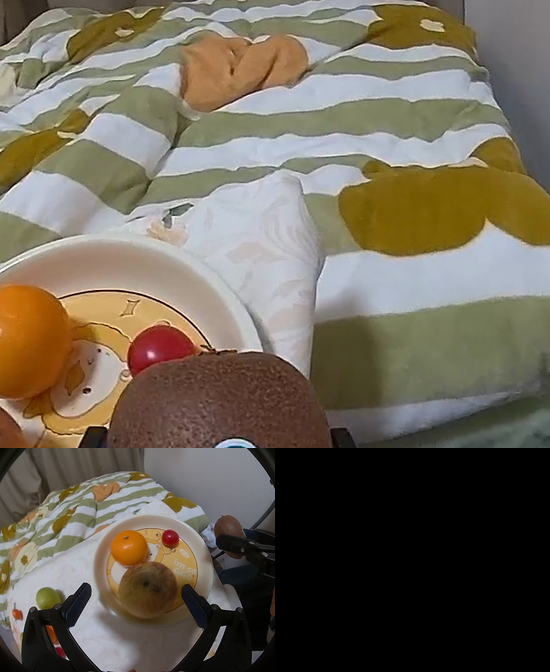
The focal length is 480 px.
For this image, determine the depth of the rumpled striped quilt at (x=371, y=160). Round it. 55 cm.
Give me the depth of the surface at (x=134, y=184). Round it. Somewhere near 61 cm.
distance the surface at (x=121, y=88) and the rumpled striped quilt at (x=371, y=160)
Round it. Best guess: 47 cm.
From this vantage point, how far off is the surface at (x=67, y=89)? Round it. The camera is 83 cm from the surface at (x=67, y=89).
